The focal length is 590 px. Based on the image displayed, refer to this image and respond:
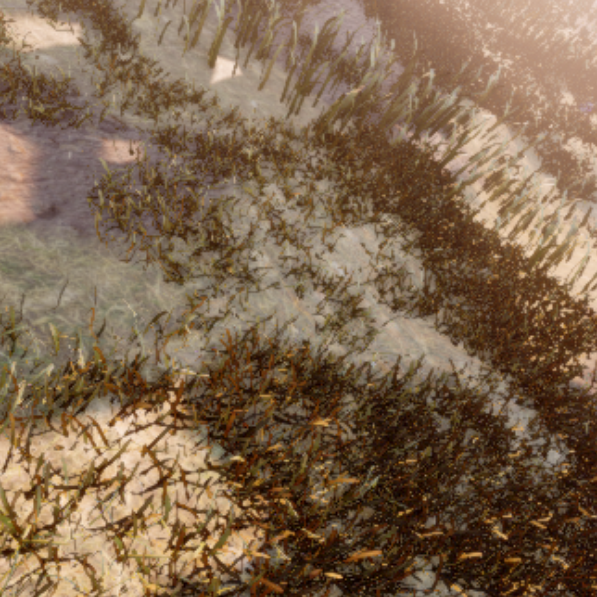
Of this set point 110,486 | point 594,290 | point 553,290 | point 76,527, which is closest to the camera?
point 76,527

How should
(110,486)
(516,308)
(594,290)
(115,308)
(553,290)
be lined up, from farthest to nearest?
1. (594,290)
2. (553,290)
3. (516,308)
4. (115,308)
5. (110,486)

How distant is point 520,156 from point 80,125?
11.2 m

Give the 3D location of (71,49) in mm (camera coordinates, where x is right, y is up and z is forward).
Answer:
(-3429, 3670, 9290)

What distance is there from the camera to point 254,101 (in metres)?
10.8

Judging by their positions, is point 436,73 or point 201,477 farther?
point 436,73

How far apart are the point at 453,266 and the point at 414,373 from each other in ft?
13.0

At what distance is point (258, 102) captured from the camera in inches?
425

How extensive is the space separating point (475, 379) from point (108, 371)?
17.6 ft

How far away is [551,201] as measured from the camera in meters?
16.8

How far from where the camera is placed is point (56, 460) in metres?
3.99

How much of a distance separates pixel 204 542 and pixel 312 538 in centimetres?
90

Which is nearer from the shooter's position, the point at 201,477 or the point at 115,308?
the point at 201,477

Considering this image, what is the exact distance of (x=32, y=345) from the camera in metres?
4.54

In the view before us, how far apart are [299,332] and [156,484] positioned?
3108 mm

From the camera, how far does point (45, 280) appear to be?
5.42m

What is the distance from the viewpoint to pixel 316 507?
4.41 m

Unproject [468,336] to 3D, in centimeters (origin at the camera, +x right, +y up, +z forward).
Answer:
(249, -61, 889)

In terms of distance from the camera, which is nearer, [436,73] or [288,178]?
[288,178]

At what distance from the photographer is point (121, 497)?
3951mm

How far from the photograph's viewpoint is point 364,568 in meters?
4.40

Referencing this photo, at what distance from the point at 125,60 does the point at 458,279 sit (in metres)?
6.21

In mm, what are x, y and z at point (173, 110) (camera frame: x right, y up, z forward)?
(-1833, 2660, 8915)
